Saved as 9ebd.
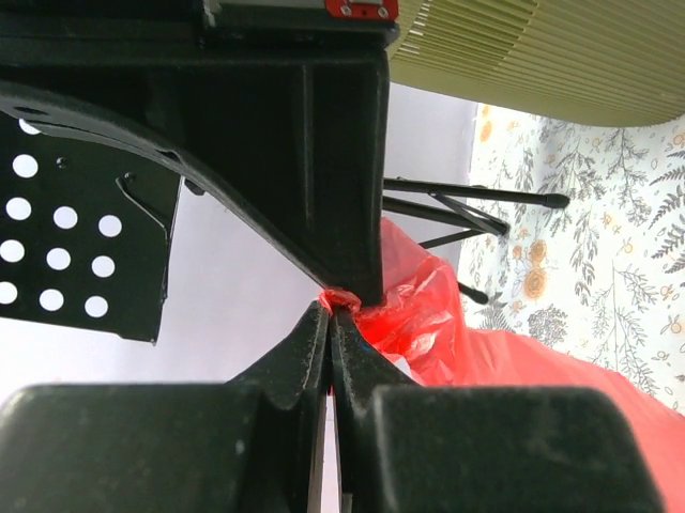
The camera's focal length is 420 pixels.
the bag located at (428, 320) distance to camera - 17.2 cm
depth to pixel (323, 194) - 12.8 cm
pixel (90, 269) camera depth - 43.0 cm
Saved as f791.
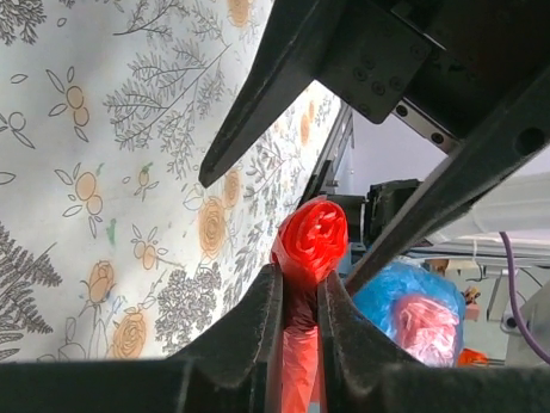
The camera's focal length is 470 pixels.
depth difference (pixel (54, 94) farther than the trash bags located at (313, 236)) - 5.1 cm
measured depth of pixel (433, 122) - 20.0 cm
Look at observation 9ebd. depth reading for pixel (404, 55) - 31.9 cm
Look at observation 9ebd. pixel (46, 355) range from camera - 56.5 cm
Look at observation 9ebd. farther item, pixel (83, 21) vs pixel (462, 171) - pixel (462, 171)
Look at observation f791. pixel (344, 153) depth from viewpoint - 81.5 cm
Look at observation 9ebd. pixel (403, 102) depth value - 71.8 cm
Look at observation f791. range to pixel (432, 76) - 19.2 cm
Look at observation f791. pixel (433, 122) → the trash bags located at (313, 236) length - 9.7 cm
